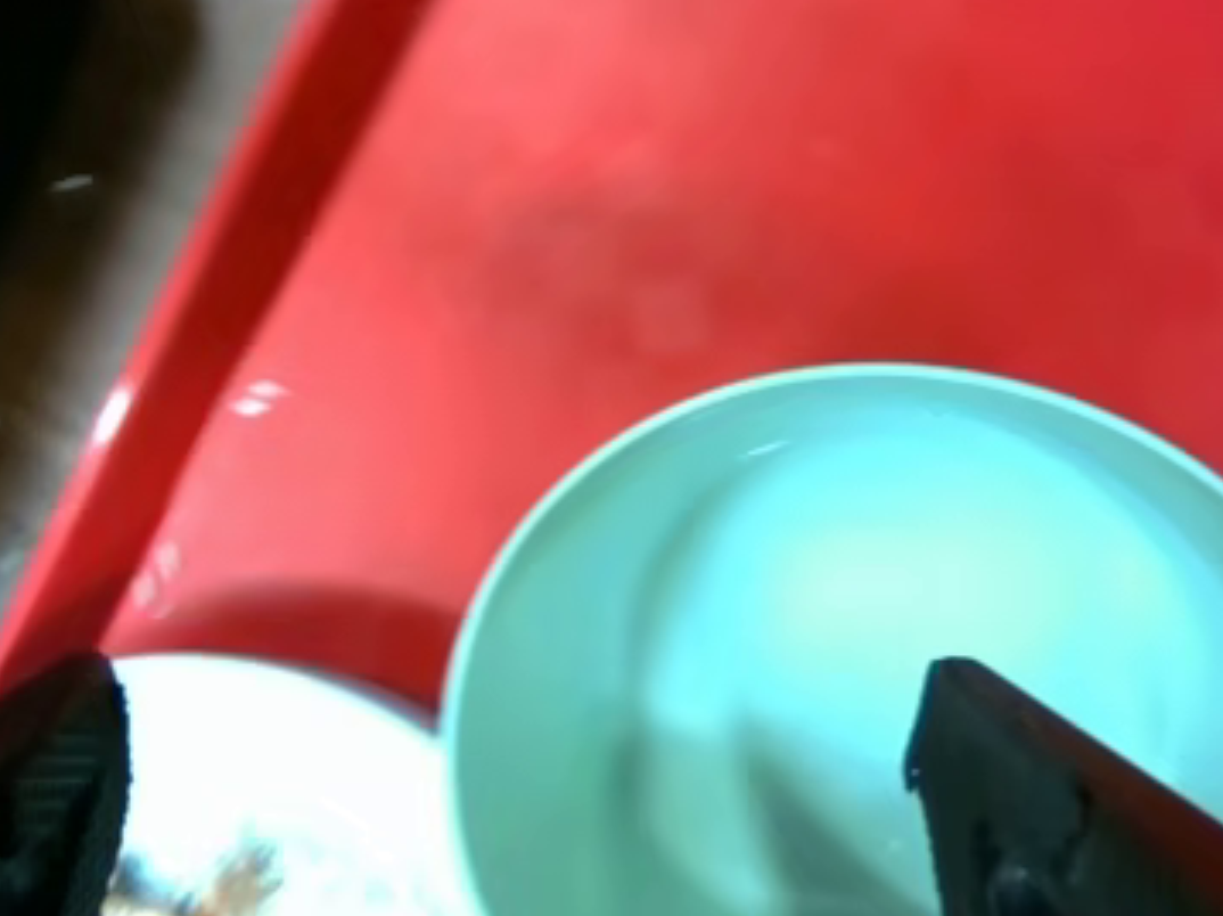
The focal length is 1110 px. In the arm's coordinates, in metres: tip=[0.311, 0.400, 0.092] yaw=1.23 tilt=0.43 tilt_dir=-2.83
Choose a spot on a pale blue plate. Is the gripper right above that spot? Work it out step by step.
Pale blue plate: at (907, 630)
Where the gripper would land: (651, 497)
Error right in the image ≈ 0.039 m
Error up in the image ≈ -0.026 m
Image right, in the arm's axes = (cos(yaw), sin(yaw)) = (cos(1.23), sin(1.23)) = (0.334, 0.942)
Image up, in the arm's axes = (-sin(yaw), cos(yaw)) = (-0.942, 0.334)
Move = error right × image right + error up × image up = 0.039 × (0.334, 0.942) + (-0.026) × (-0.942, 0.334) = (0.038, 0.028) m
New position = tip + move = (0.311, 0.400) + (0.038, 0.028) = (0.349, 0.428) m
Length of the move = √(0.038² + 0.028²) = 0.047 m
Lined up (within 0.02 m)? 0.047 ≥ 0.02, so no
